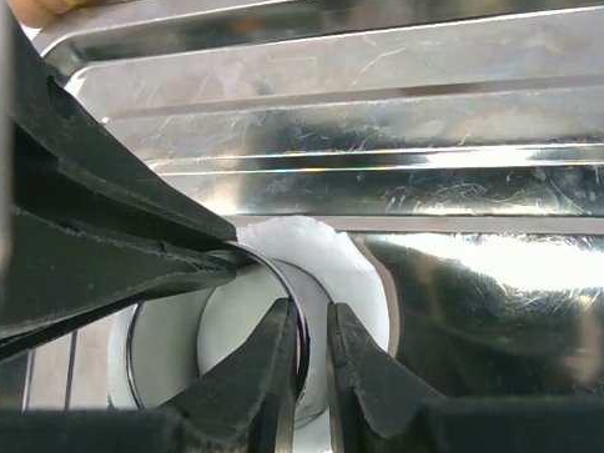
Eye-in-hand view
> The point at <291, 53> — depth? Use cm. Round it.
approximately 20cm
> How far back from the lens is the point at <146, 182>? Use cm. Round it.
approximately 12cm
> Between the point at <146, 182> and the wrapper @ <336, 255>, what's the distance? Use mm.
approximately 65mm
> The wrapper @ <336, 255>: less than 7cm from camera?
no
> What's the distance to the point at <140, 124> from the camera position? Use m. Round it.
approximately 0.22m
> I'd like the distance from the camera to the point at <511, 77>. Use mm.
approximately 164mm
